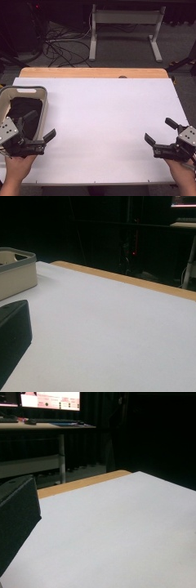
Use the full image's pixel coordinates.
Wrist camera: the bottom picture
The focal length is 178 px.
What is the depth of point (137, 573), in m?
0.287
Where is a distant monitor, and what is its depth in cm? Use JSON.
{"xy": [51, 399], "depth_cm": 163.8}
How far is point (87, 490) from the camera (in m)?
0.561
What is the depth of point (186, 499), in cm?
55.8
